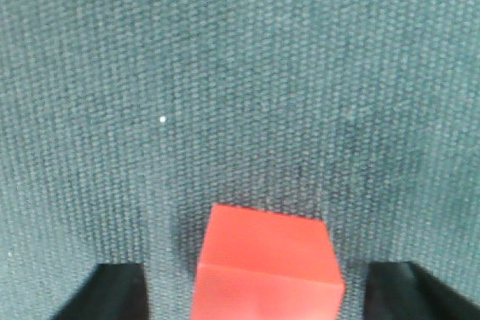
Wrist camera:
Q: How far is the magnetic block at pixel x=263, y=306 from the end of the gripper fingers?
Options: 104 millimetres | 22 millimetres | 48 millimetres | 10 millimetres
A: 22 millimetres
